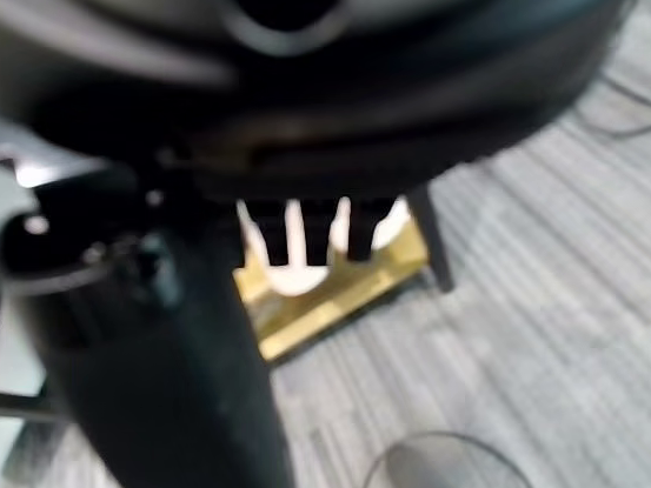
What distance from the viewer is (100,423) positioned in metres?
0.057

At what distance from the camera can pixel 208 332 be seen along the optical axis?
0.204 ft

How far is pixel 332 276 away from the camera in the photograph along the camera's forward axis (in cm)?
60.6

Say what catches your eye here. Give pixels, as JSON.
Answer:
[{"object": "bottom shelf", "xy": [338, 294]}]

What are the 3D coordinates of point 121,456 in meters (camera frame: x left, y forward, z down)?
(0.037, 0.061, 0.038)

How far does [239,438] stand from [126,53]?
6.5cm

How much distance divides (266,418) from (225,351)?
0.022 meters

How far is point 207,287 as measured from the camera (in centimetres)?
6.4

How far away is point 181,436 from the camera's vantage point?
2.43 inches

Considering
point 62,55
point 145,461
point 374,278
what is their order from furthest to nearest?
1. point 374,278
2. point 145,461
3. point 62,55

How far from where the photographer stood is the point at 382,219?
0.397 ft

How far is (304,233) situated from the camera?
0.127 metres

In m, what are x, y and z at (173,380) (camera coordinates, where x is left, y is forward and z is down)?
(0.026, 0.058, 0.023)

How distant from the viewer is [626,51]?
25.87 inches

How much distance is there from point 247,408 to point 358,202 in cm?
6.9

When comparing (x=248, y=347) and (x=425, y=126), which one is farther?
(x=248, y=347)

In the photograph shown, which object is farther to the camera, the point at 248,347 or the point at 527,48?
the point at 248,347
